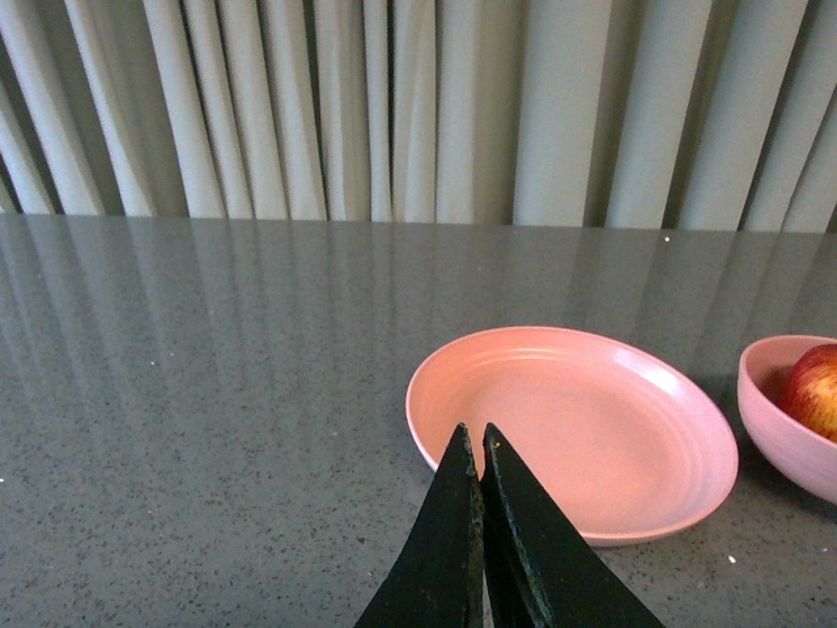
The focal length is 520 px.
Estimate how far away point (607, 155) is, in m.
0.70
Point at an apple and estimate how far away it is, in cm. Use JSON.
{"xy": [808, 393], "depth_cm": 30.9}
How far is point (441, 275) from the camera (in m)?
0.57
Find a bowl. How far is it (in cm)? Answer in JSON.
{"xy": [803, 454], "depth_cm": 26.8}
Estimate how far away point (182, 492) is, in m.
0.29
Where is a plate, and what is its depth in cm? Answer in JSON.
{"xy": [629, 445], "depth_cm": 32.9}
